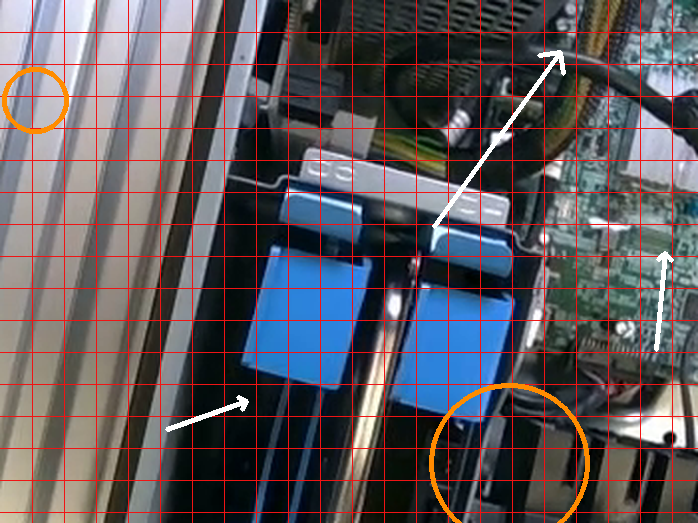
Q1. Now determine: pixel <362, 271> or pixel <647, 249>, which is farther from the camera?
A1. pixel <647, 249>

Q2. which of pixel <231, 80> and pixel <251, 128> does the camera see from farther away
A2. pixel <251, 128>

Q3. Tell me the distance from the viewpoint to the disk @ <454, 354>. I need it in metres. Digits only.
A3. 0.165

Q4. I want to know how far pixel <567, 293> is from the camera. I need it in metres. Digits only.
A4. 0.307

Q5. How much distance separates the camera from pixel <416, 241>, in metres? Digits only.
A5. 0.173

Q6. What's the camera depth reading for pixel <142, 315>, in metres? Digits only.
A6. 0.317

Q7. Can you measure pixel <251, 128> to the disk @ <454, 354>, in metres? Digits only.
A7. 0.068

